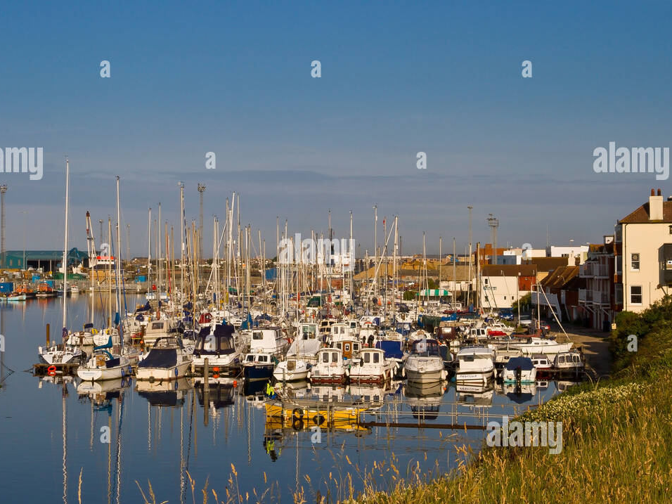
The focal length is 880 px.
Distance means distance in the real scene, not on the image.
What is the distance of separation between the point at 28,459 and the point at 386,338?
113 ft

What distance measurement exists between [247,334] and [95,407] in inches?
793

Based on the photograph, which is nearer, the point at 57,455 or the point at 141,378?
the point at 57,455

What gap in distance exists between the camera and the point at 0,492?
29225 mm

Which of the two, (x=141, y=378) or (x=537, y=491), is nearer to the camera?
(x=537, y=491)

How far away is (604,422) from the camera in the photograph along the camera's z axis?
51.8 feet

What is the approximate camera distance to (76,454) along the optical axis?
3488cm

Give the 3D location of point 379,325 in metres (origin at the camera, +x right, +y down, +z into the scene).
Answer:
(3.67, 6.29, 74.91)

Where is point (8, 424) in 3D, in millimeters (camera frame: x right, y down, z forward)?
(-15340, 8086, 40650)

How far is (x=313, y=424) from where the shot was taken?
3730 centimetres

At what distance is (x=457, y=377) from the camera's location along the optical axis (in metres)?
50.6

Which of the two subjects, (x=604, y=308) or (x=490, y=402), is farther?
(x=604, y=308)

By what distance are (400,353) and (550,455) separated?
43.8 metres

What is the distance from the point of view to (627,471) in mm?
10681

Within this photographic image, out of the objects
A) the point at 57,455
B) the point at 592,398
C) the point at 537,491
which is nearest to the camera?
the point at 537,491

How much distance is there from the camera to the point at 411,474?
19771 millimetres

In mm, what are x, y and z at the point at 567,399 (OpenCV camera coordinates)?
(6106, 3897, 23256)

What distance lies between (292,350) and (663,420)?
45.8 metres

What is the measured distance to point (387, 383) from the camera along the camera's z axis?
50.1m

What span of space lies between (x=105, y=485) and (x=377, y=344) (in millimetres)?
30501

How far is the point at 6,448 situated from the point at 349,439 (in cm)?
1442

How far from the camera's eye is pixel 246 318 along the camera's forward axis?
7712 cm

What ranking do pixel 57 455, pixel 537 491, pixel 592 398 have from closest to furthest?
1. pixel 537 491
2. pixel 592 398
3. pixel 57 455
